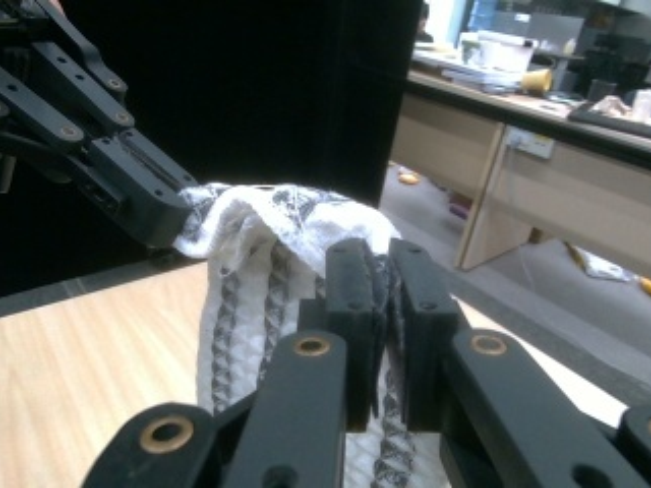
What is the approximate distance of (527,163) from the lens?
161.9cm

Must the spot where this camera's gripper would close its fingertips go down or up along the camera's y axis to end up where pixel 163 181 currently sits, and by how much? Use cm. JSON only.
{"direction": "up", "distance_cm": 3.0}

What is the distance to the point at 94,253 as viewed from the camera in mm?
1208

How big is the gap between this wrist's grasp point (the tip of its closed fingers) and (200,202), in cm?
8.0

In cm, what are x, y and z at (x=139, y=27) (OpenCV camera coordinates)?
(-45.5, -53.1, 108.2)

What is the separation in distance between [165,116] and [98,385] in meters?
0.964

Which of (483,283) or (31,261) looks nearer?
(31,261)

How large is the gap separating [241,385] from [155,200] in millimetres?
72

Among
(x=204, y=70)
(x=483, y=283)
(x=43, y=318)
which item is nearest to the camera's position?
(x=43, y=318)

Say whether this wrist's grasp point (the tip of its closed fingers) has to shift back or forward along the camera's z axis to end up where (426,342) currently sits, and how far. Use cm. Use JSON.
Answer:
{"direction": "back", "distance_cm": 3.6}

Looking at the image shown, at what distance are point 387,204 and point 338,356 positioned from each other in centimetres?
240.8

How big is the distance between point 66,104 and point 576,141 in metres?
1.509

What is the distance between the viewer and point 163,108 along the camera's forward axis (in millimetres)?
1222

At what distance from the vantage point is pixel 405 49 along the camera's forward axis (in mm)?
1361

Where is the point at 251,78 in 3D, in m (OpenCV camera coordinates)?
(-0.225, -0.504, 1.345)

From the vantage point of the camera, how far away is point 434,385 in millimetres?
77

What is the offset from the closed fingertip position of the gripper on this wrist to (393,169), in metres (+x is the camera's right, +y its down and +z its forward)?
(0.437, -0.491, 2.777)

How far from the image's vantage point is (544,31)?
4.266 metres

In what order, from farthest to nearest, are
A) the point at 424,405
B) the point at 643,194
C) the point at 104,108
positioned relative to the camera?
the point at 643,194, the point at 104,108, the point at 424,405

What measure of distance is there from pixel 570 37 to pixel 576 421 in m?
5.102

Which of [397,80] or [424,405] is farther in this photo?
[397,80]

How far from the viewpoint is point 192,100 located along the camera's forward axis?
49.74 inches

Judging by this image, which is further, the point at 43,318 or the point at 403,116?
the point at 403,116

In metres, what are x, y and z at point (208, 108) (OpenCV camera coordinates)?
(-0.343, -0.398, 1.304)

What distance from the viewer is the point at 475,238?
184.8 cm

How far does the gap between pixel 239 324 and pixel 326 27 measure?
145.9cm

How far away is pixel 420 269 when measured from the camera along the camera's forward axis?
9.2 cm
